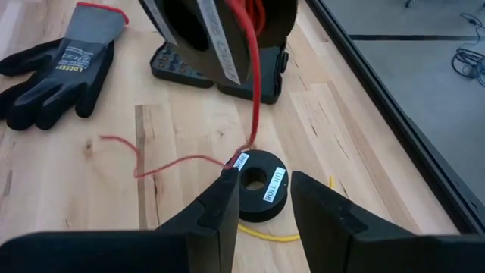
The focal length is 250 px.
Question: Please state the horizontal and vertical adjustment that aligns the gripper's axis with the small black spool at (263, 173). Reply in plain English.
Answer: In the gripper's own frame, pointing the fingers straight at the small black spool at (263, 173) calls for a shift of 0.009m to the right and 0.065m down.

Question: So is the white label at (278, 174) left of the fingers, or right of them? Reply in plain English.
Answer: With the gripper as reference, the white label at (278, 174) sits to the right.

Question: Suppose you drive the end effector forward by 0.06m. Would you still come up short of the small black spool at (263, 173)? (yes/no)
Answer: Yes.

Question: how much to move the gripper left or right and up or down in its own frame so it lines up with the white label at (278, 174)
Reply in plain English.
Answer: To line the gripper up with the white label at (278, 174) in its own frame, it should move 0.023m to the right and 0.064m down.

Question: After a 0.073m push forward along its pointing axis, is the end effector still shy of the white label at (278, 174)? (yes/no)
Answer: Yes.

